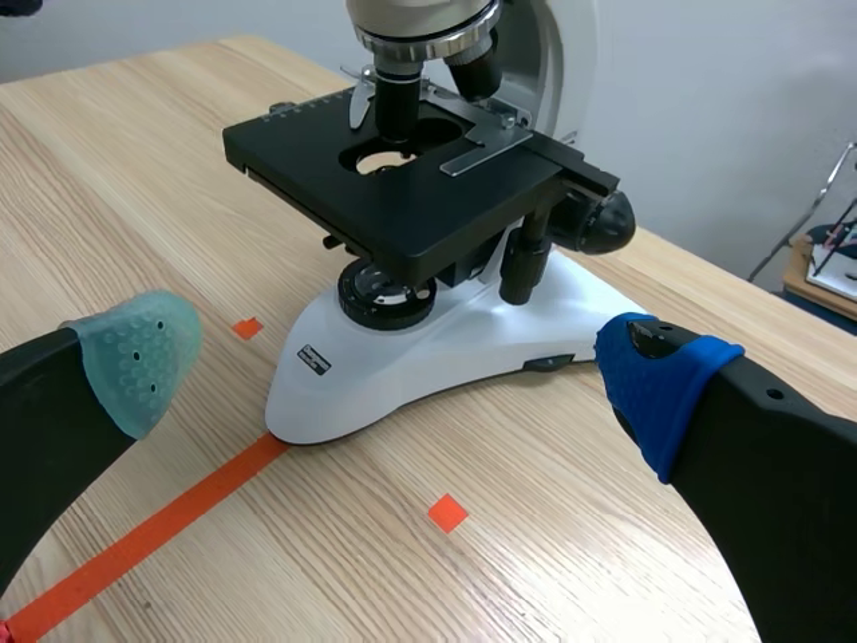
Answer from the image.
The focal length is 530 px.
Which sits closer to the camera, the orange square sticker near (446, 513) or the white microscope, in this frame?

white microscope

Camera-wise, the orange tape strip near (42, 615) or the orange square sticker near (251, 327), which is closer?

orange tape strip

